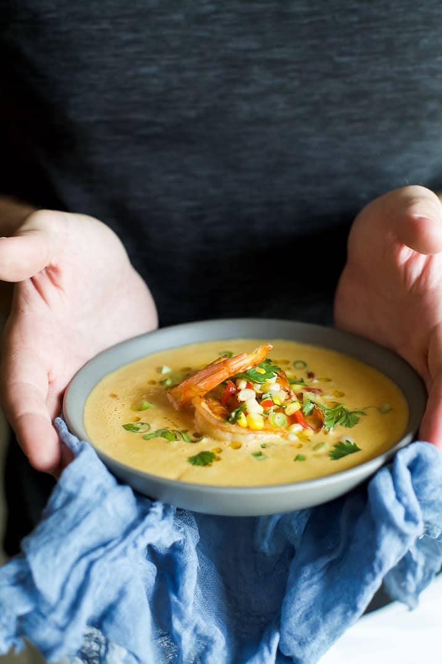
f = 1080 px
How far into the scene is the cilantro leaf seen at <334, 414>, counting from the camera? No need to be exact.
The depth is 62 centimeters.
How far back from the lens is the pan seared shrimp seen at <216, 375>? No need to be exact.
Depth: 63 centimeters.
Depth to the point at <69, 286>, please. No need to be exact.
Around 69 centimeters.
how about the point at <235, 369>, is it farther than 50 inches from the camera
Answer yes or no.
No.
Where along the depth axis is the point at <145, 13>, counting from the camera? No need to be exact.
Its depth is about 70 centimeters.
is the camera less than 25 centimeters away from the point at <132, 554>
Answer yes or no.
No.
